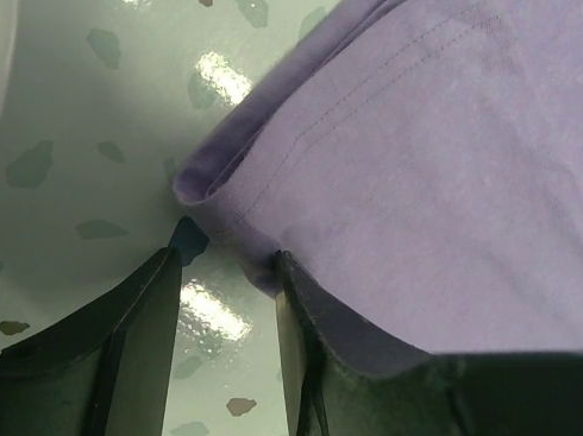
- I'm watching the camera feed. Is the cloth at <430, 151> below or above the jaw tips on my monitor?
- In the photo, the cloth at <430, 151> is above the jaw tips.
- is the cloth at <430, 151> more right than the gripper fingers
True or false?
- true
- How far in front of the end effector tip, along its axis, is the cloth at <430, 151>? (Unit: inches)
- 1.4 inches more.
